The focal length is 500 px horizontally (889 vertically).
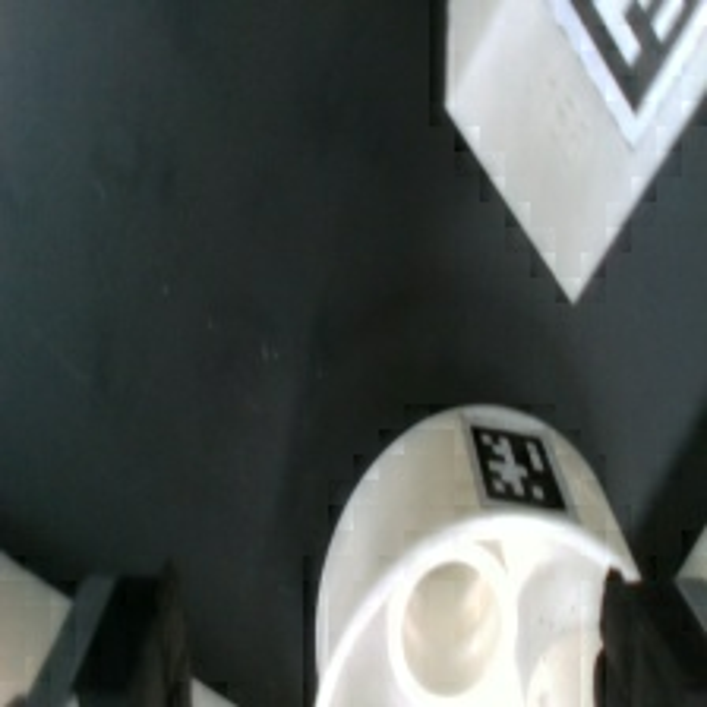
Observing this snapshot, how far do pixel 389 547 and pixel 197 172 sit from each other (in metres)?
0.07

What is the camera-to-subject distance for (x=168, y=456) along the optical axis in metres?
0.15

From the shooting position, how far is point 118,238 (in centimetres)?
13.1

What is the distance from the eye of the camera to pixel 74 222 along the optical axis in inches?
5.10

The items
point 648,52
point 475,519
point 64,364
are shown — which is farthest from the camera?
point 64,364

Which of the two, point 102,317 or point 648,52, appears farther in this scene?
point 102,317

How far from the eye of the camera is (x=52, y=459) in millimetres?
147

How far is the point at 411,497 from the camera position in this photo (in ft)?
0.43

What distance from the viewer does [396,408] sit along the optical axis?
14.4cm

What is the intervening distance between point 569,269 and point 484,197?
0.117 feet

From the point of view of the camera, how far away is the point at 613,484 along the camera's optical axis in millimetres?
152

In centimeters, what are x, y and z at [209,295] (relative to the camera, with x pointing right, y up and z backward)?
(-4.0, 0.8, -13.5)

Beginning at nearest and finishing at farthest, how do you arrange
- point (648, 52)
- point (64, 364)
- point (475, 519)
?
point (648, 52) → point (475, 519) → point (64, 364)

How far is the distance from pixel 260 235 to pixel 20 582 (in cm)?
9.8

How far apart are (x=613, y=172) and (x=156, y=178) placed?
0.344 ft

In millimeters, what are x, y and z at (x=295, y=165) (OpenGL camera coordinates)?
(-16, 26, -127)

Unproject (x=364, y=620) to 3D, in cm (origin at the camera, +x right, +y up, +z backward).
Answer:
(0.1, -3.8, -12.4)

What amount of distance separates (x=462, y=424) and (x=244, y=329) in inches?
2.47

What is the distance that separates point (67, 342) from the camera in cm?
13.8

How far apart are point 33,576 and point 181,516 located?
0.05 m

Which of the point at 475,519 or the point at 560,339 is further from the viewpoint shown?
the point at 560,339

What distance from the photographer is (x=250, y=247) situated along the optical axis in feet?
0.43

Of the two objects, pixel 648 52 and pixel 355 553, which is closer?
pixel 648 52
